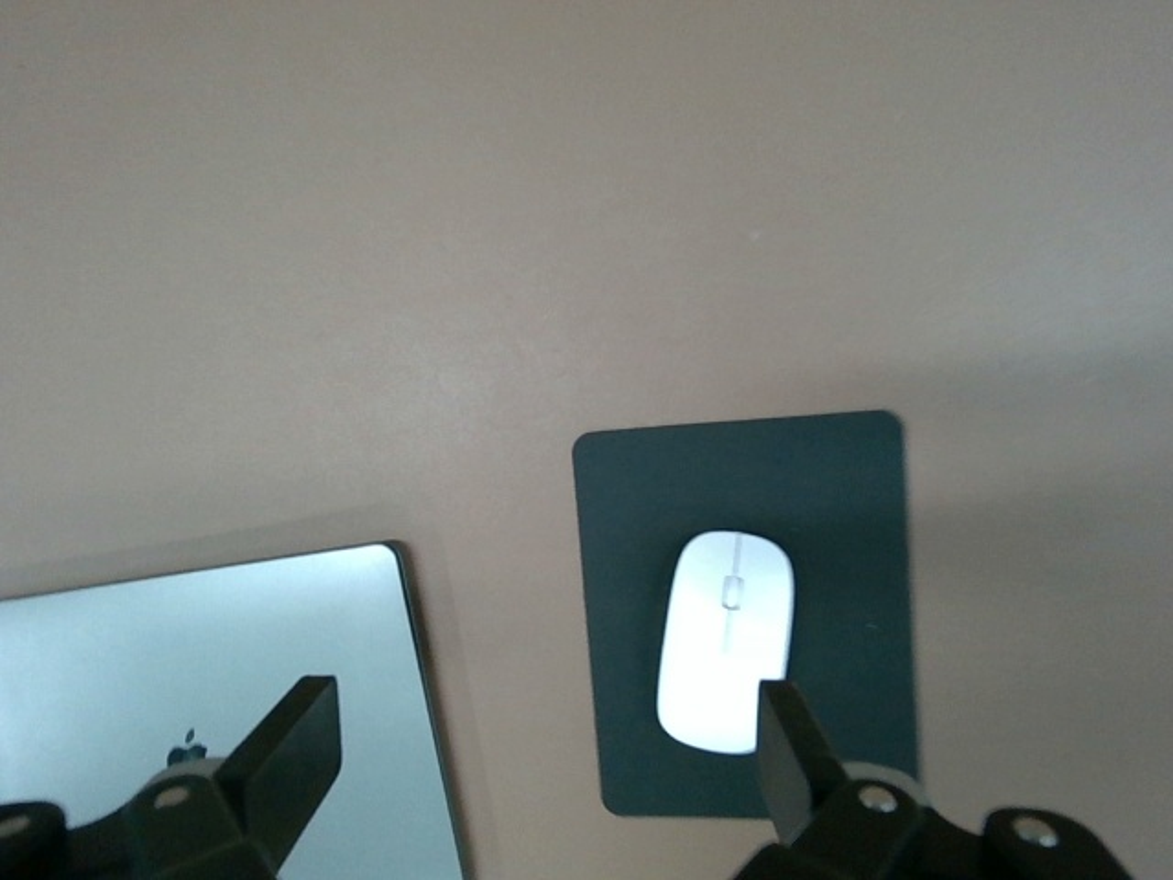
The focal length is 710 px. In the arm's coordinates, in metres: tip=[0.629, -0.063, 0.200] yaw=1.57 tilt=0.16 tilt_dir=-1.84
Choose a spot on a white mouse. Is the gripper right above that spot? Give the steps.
White mouse: at (730, 605)
Where the gripper would land: (634, 549)
Error right in the picture ~ 0.048 m
Error up in the picture ~ -0.022 m
Picture right, in the arm's axes = (cos(yaw), sin(yaw)) = (cos(1.57), sin(1.57)) = (0.001, 1.000)
Picture up, in the arm's axes = (-sin(yaw), cos(yaw)) = (-1.000, 0.001)
Move = error right * picture right + error up * picture up = 0.048 * (0.001, 1.000) + (-0.022) * (-1.000, 0.001) = (0.022, 0.048) m
Goal = tip + move = (0.629, -0.063) + (0.022, 0.048) = (0.651, -0.015) m
Length of the move = sqrt(0.022**2 + 0.048**2) = 0.053 m
Lined up (within 0.02 m)? 0.053 >= 0.02, so no
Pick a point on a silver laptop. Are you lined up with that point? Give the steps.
Silver laptop: at (123, 677)
Where the gripper would land: (634, 549)
Error right in the picture ~ -0.299 m
Error up in the picture ~ -0.078 m
Picture right, in the arm's axes = (cos(yaw), sin(yaw)) = (cos(1.57), sin(1.57)) = (0.001, 1.000)
Picture up, in the arm's axes = (-sin(yaw), cos(yaw)) = (-1.000, 0.001)
Move = error right * picture right + error up * picture up = -0.299 * (0.001, 1.000) + (-0.078) * (-1.000, 0.001) = (0.078, -0.299) m
Goal = tip + move = (0.629, -0.063) + (0.078, -0.299) = (0.707, -0.362) m
Length of the move = sqrt(0.078**2 + (-0.299)**2) = 0.309 m
Lined up (within 0.02 m)? 0.309 >= 0.02, so no
